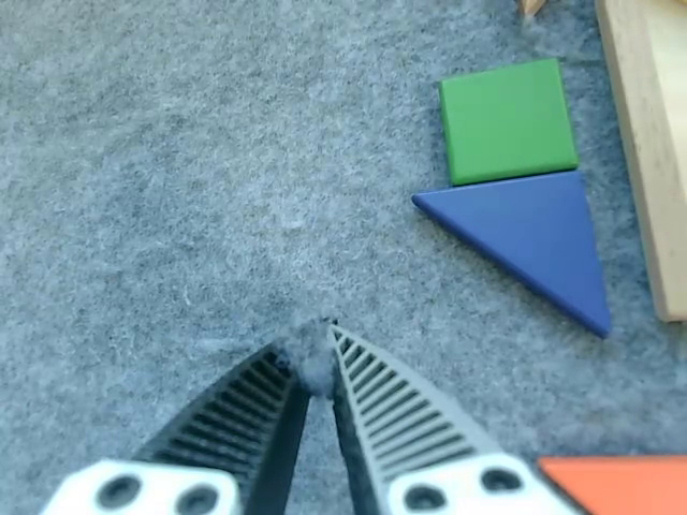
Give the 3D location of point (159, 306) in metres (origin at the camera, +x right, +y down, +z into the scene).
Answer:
(-0.064, 0.017, 0.167)

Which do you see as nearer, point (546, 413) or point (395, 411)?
point (395, 411)

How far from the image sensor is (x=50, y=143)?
0.19 meters

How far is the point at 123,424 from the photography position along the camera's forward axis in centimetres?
16.2

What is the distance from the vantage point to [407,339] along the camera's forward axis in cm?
14.5

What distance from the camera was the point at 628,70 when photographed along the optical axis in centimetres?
14.1

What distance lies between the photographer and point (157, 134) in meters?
0.18

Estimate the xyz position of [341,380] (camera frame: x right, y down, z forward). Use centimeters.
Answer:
(-0.1, 2.8, 11.0)

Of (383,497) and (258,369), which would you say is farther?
(258,369)

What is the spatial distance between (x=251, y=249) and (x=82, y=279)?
0.219 ft

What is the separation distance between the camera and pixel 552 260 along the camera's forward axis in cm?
13.0

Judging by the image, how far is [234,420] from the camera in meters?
0.10

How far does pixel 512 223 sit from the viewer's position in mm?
135

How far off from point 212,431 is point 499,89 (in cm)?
11.9

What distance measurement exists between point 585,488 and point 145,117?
0.19 metres

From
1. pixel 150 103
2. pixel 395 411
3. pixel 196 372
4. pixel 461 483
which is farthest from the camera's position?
pixel 150 103

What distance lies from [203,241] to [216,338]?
0.111ft

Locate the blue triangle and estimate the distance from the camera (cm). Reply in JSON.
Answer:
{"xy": [526, 241], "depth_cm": 13.3}
